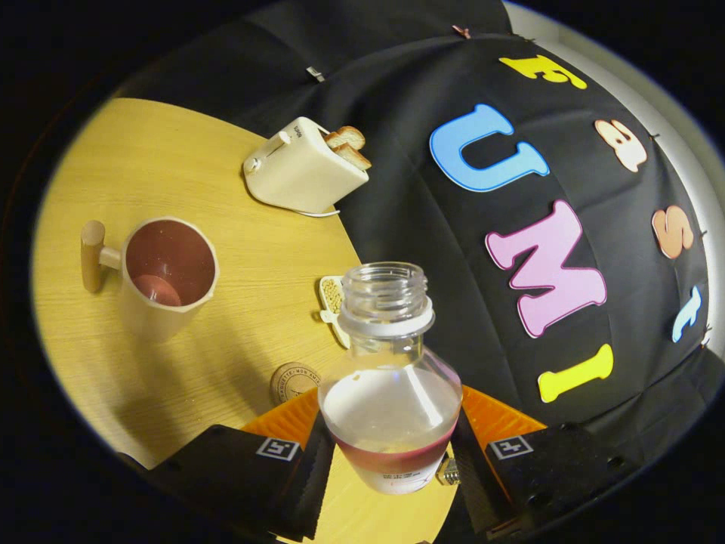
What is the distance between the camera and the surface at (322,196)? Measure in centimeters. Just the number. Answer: 47.7
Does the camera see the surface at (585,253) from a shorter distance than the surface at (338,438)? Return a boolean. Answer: False
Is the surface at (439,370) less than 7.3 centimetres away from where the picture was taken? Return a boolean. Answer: False
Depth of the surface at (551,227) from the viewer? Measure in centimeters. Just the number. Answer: 51.3
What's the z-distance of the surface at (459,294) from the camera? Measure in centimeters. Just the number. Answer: 62.5
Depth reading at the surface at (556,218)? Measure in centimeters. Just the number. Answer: 50.5
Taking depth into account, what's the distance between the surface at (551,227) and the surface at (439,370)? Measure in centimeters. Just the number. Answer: 65.8
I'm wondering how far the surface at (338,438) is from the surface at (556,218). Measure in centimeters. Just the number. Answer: 72.3
